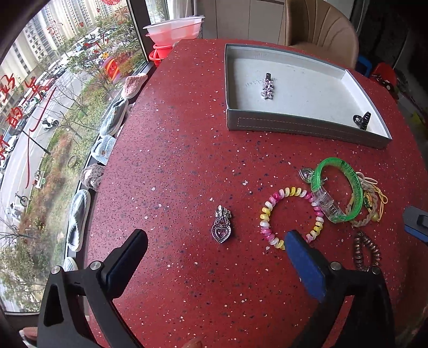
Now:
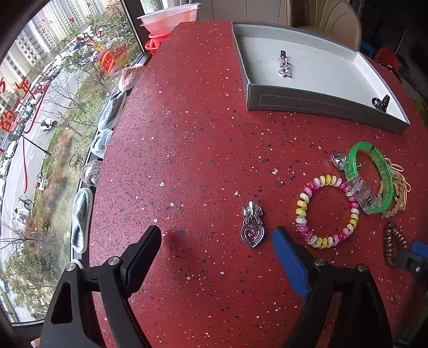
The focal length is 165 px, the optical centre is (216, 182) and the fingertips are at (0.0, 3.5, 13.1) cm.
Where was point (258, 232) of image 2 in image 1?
[226, 231]
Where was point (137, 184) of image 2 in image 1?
[134, 187]
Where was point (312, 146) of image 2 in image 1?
[282, 161]
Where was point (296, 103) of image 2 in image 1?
[271, 124]
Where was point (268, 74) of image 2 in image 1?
[251, 97]
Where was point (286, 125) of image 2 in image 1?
[260, 144]
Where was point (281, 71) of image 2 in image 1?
[263, 93]
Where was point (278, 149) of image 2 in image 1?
[250, 164]
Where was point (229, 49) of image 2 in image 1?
[220, 71]
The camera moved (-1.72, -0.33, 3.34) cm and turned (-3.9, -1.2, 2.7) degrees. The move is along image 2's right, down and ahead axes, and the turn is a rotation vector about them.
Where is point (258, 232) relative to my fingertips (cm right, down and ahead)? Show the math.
In image 1: (226, 231)
Lens distortion: small
Corrected for the turn = (226, 231) rotated by (3.9, 1.2, -2.7) degrees = (231, 218)
Shift in x = 231 - 258 = -27 px
Pixels from centre = 231 - 216 = 15 px
Depth = (focal length * move right - pixels from centre * move ahead) / shift = (165 * (-1.72) - 15 * 3.34) / (-27) = (-283.8 - 50.1) / (-27) = -333.9 / (-27) = 12.4 cm
Right of the camera: about 3.4 cm
Down from the camera: about 3.9 cm
From the fingertips = (right, down, depth) - fingertips = (3.4, 3.9, 12.4) - (0.0, 3.5, 13.1) = (3.4, 0.4, -0.7) cm
Would the fingertips close on that exact spot? maybe
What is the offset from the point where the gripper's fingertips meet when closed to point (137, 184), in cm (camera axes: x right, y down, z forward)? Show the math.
In image 1: (134, 187)
Lens distortion: small
Corrected for the turn = (134, 187) rotated by (3.9, 1.2, -2.7) degrees = (138, 180)
Shift in y = 180 - 184 = -4 px, too small to triangulate
Depth by eye: about 14.2 cm
Right of the camera: about -7.3 cm
Down from the camera: about 0.1 cm
From the fingertips = (right, down, depth) - fingertips = (-7.3, 0.1, 14.2) - (0.0, 3.5, 13.1) = (-7.3, -3.4, 1.1) cm
Would the fingertips close on that exact spot? no
